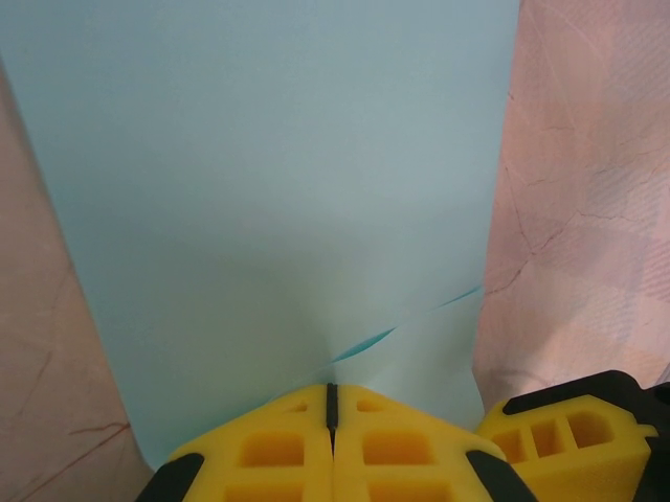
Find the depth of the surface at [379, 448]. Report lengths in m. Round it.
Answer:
0.07 meters.
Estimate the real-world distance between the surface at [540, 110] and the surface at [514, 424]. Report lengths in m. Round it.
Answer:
0.10 meters.
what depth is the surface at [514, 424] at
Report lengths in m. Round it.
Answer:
0.13 meters.
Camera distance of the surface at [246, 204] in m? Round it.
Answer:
0.07 meters.
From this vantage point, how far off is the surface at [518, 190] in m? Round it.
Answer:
0.13 meters.
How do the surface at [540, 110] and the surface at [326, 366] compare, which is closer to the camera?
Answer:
The surface at [326, 366].
